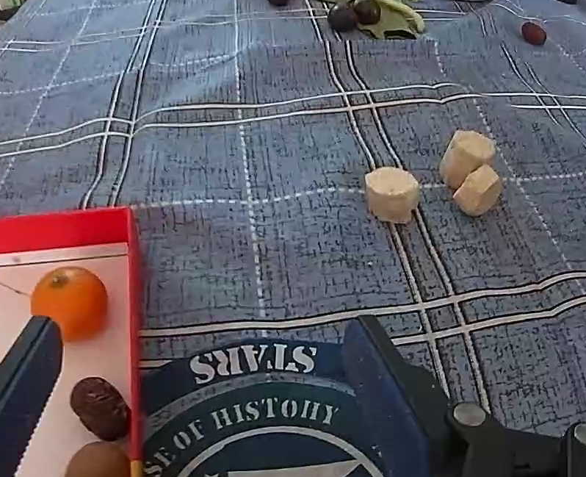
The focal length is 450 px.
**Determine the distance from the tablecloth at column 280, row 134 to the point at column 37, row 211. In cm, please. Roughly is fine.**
around 15 centimetres

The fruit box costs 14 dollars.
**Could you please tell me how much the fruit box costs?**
14 dollars

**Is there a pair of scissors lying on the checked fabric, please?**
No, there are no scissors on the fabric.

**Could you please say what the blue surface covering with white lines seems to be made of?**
Woven fabric

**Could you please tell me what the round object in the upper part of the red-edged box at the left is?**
An orange citrus fruit

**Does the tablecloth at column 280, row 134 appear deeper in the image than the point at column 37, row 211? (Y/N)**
Y

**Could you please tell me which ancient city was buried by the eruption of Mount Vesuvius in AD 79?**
The Roman city of Pompeii was buried by that eruption.

